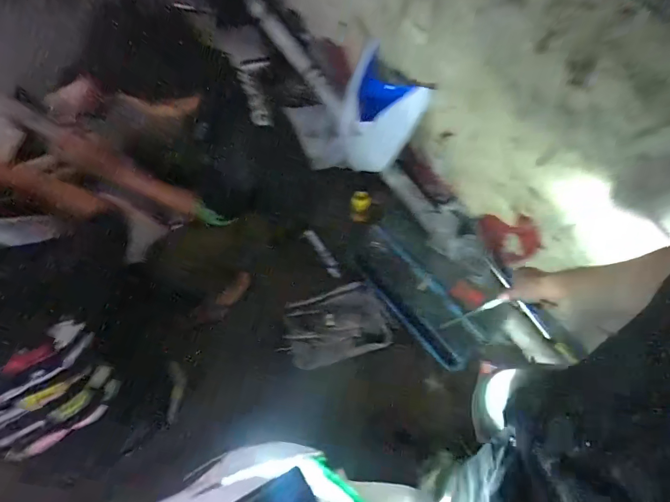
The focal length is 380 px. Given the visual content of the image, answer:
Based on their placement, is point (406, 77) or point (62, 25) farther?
point (406, 77)

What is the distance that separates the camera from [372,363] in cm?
128.4

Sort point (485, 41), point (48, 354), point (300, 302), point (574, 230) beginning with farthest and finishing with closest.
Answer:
point (300, 302)
point (485, 41)
point (574, 230)
point (48, 354)

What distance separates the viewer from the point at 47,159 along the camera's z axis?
877 millimetres

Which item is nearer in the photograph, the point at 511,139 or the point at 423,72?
the point at 511,139

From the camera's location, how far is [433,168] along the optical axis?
1.330 meters

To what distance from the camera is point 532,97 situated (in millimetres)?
861

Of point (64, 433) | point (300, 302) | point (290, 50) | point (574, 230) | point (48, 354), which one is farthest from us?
point (290, 50)

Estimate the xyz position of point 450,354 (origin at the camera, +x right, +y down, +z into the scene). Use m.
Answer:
(0.373, 0.334, 1.214)

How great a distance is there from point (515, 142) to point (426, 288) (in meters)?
0.496

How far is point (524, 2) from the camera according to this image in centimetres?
91.5

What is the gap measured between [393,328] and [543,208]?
0.580 metres

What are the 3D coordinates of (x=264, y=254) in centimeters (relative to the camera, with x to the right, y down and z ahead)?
(-25.3, 1.3, 134.1)

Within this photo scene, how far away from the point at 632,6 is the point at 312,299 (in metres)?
1.096

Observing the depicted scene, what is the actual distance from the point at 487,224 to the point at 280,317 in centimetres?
75.2

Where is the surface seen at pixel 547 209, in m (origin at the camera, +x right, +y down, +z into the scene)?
(0.577, -0.114, 1.020)

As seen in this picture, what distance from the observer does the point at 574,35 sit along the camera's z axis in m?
0.695

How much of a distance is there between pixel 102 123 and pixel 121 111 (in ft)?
0.179

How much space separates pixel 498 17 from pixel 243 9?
1082mm

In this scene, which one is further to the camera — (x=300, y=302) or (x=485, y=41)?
(x=300, y=302)

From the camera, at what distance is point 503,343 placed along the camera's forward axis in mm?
1216

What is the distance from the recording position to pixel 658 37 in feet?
1.739

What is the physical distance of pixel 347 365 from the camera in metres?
1.288
